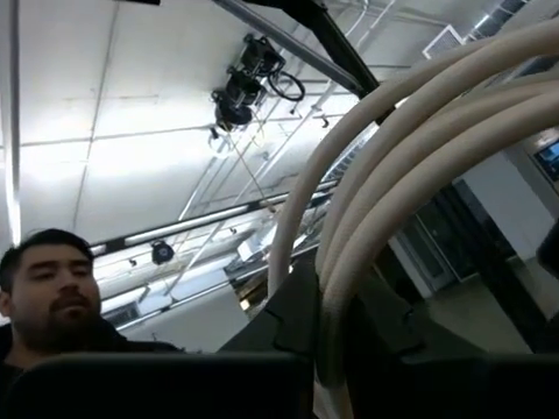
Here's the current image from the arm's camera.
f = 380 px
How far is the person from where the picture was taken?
From the lens, the person is about 2.1 feet away.
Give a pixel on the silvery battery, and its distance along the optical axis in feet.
No silvery battery in view, so I can't say.
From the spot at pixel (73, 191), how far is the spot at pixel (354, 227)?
The distance separating the spot at pixel (73, 191) and the spot at pixel (354, 227) is roughly 11.1 feet.
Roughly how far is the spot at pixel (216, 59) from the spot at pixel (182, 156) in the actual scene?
Measured in 3D, the distance from the spot at pixel (216, 59) to the spot at pixel (182, 156) is 3.2 feet.
